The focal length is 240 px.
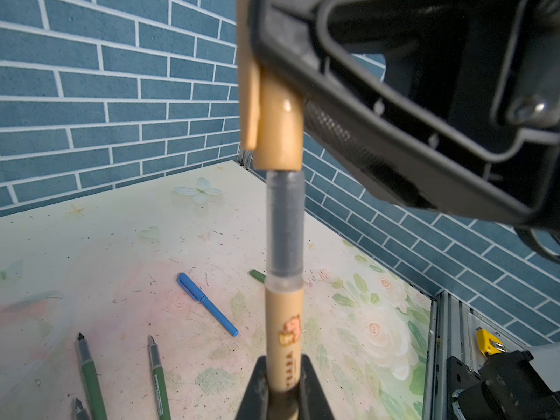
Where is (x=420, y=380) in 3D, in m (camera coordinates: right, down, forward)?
(0.250, 0.282, 0.395)

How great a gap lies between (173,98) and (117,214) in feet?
0.832

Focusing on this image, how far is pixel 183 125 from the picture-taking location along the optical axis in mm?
575

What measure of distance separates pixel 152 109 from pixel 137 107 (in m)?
0.029

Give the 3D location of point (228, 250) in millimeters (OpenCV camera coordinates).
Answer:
(-107, 79, 481)

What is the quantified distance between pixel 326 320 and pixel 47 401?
1.252 ft

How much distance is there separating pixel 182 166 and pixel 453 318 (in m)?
0.764

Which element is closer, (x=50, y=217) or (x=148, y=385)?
(x=148, y=385)

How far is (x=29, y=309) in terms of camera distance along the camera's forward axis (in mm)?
297

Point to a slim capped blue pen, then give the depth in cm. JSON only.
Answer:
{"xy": [207, 304], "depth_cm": 37.2}

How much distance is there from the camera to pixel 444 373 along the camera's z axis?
0.416m

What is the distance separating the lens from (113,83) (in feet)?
1.382

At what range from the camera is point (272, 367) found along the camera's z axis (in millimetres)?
72

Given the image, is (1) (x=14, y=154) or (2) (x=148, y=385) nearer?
(2) (x=148, y=385)

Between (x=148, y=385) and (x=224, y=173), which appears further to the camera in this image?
(x=224, y=173)

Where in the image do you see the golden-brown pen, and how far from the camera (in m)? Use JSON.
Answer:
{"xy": [283, 327], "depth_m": 0.068}

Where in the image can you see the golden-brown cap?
(278, 119)

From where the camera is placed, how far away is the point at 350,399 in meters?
0.333

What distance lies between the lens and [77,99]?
15.46 inches

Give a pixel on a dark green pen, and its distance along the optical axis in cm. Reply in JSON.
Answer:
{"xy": [91, 374], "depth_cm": 26.1}

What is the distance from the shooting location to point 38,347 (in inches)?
10.64
